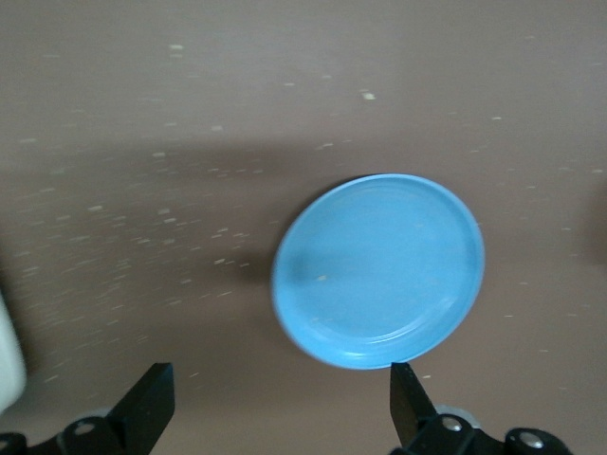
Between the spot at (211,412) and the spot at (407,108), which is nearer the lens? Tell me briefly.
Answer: I'd say the spot at (407,108).
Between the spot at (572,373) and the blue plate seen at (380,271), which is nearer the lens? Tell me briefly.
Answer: I'd say the blue plate seen at (380,271).
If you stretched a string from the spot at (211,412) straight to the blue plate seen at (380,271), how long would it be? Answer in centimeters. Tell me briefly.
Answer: Around 23.5 centimetres.
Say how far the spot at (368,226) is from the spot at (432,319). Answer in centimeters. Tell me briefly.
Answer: Just about 12.4 centimetres.
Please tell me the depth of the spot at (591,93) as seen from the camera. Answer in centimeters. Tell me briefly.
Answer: About 34.0 centimetres from the camera.
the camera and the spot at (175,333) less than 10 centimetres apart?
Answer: No
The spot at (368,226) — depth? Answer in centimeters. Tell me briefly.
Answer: The spot at (368,226) sits about 34.0 centimetres away.
